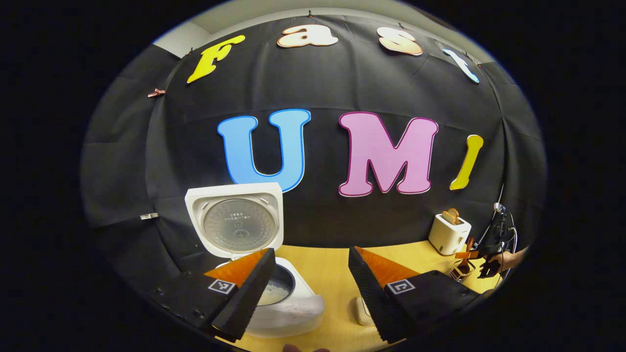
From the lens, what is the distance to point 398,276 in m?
0.074

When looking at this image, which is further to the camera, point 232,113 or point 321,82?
point 232,113

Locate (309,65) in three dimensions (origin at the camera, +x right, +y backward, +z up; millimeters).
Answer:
(-10, -401, 444)

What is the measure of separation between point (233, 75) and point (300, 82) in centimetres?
28.3

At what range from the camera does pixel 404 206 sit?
53.3 centimetres

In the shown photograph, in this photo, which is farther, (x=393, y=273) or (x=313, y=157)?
(x=313, y=157)

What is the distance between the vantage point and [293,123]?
1.505 ft

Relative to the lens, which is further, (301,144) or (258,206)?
(301,144)

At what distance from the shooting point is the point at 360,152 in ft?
1.540

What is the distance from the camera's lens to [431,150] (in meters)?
0.433

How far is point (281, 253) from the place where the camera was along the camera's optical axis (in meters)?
0.639

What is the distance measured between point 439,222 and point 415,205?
0.197 m

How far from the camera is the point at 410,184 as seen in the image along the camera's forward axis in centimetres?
48.5

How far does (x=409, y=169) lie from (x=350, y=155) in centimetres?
21.9

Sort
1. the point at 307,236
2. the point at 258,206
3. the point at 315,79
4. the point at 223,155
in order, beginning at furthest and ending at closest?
the point at 307,236
the point at 223,155
the point at 315,79
the point at 258,206

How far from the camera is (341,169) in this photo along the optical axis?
1.639 ft

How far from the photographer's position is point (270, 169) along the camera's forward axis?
20.24 inches

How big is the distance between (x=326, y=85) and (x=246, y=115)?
0.289m

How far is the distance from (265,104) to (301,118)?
138mm

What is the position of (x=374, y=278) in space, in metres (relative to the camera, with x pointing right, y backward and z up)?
(0.041, -0.078, -0.076)

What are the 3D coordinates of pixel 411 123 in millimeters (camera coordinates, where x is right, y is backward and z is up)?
(327, -416, 211)

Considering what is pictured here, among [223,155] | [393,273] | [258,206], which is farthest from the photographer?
[223,155]

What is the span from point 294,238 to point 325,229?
0.153m
